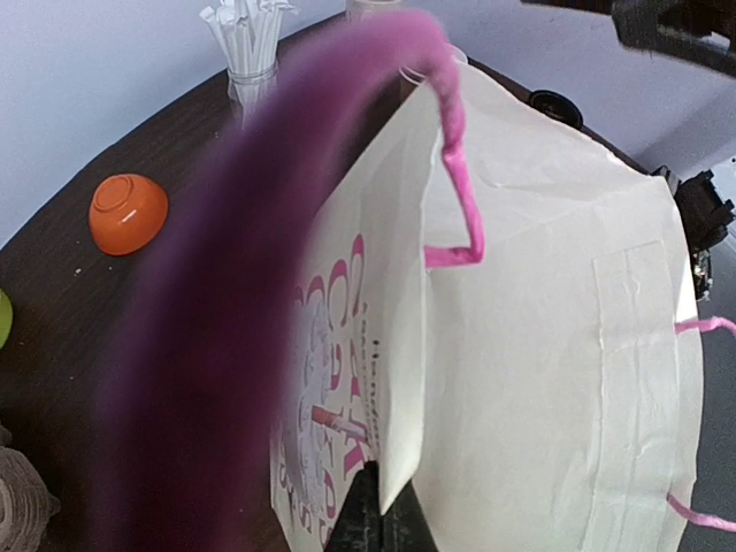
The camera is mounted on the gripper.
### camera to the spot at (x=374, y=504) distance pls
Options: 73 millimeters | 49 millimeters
73 millimeters

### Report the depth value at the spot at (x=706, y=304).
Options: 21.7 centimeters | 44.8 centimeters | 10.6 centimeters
44.8 centimeters

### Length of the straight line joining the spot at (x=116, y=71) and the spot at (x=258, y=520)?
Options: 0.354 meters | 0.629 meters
0.629 meters

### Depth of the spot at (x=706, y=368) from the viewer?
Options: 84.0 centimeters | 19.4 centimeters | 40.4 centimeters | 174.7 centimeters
40.4 centimeters

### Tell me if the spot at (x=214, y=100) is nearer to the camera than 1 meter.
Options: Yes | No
Yes

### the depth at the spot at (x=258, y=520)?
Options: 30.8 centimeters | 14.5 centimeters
30.8 centimeters

